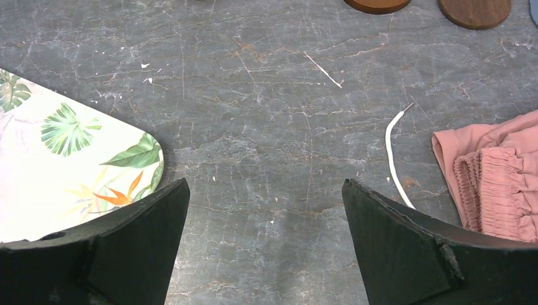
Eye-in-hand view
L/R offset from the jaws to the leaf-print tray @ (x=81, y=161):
left 21.2 centimetres
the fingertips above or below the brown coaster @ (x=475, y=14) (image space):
below
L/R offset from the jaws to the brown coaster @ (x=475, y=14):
right 27.2 centimetres
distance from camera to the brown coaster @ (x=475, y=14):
35.4 centimetres
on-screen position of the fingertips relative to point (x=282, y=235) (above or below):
above
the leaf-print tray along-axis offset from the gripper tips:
10.9 centimetres
